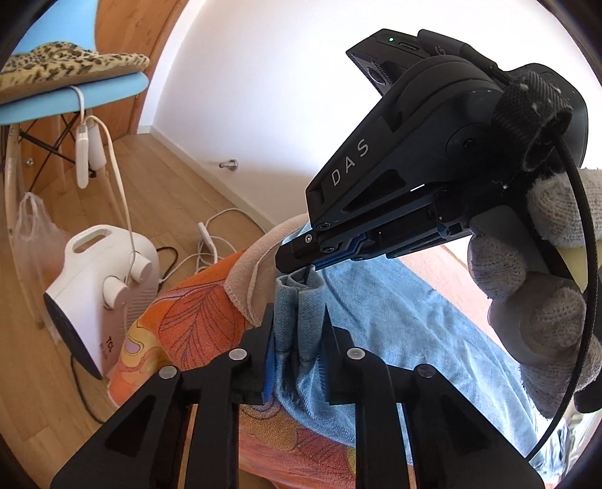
What's the distance to the surface at (218, 67) from the camera position?
1: 99 cm 2: 69 cm
2
What's the distance to the surface at (229, 379) from the camera position?
1: 6 cm 2: 3 cm
1
What's the distance to the surface at (122, 276) from the camera position?
1: 22 cm 2: 32 cm
1
What's the distance to the surface at (243, 254) from the camera position?
1: 8 cm 2: 17 cm
2
What's the distance to the surface at (304, 81) from the camera position?
1: 59 cm 2: 88 cm
1
What's the distance to the surface at (215, 291) from the camera position?
1: 34 cm 2: 13 cm 3: 22 cm 4: 8 cm
2
distance from camera to the surface at (197, 380)?
1: 4 cm 2: 7 cm 3: 3 cm
2
